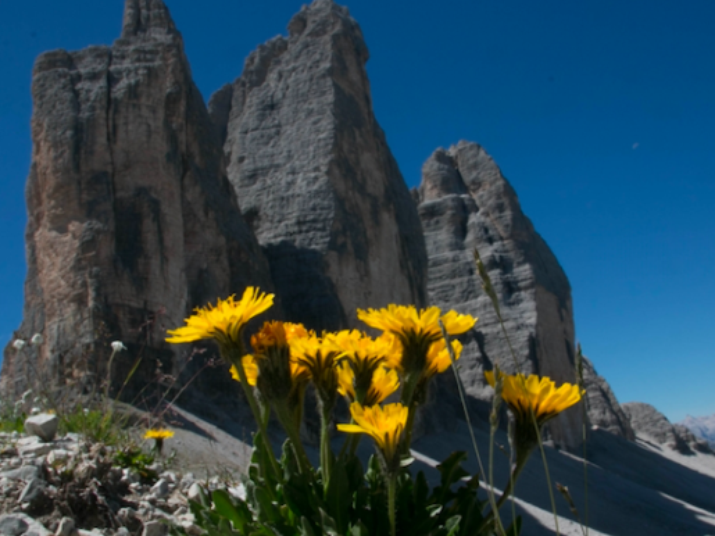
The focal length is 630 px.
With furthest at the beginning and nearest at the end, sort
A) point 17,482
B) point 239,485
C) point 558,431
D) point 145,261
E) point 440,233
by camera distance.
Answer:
point 440,233 → point 558,431 → point 145,261 → point 239,485 → point 17,482

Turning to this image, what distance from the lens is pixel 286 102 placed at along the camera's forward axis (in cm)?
2548

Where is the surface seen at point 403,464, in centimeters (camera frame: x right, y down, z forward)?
(14, 58, 185)

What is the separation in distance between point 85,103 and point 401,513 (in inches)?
632

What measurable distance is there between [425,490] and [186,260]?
1561cm

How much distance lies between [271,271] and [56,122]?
8.29 m

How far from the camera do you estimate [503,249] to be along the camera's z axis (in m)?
38.2

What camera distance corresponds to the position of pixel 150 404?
510 inches

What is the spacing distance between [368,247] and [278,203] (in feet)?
12.0

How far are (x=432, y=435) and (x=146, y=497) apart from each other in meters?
20.5

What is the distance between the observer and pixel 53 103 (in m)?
15.8

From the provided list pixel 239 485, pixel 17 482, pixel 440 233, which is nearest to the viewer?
pixel 17 482

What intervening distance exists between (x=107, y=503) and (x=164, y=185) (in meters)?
13.3

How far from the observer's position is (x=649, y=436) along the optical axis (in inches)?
2143

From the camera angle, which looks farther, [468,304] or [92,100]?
[468,304]

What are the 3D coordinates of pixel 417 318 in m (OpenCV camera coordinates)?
(0.19, 0.16, 2.03)

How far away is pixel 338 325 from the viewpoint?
66.2ft

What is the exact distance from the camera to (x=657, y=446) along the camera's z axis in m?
51.5

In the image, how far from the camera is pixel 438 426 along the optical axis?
24.2 metres

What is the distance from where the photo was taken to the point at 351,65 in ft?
87.8

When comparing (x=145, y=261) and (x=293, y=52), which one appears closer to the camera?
(x=145, y=261)

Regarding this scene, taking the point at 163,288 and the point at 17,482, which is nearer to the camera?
the point at 17,482

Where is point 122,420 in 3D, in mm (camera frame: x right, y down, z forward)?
(-1896, 1230, 5144)
